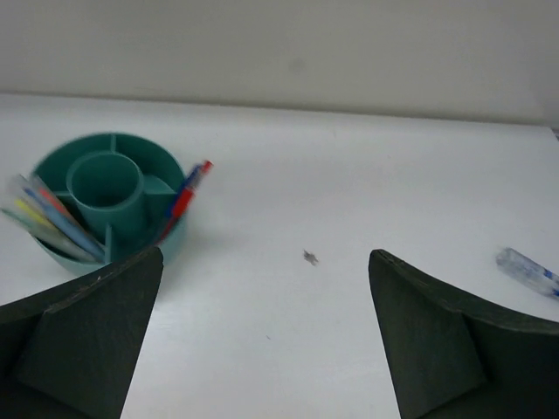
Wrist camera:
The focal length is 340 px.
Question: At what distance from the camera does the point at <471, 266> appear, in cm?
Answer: ~50.7 centimetres

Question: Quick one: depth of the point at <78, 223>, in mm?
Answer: ~325 millimetres

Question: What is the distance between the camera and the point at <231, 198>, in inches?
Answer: ~18.3 inches

